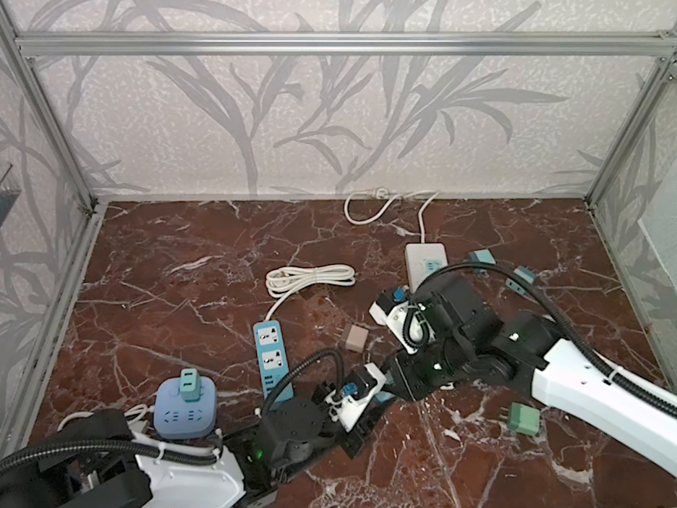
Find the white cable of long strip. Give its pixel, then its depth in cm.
(433, 194), 125.6 cm
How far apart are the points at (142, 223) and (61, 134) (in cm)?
24.8
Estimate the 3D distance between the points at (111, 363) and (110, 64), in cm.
56.9
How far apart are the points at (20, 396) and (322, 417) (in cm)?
62.6
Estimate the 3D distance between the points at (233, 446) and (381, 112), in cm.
74.1
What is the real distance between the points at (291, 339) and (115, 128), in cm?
58.9
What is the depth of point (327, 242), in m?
1.175
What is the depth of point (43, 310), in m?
1.117
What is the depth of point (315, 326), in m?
1.034
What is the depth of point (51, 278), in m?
1.139
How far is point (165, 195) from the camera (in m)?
1.291
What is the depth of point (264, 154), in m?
1.202
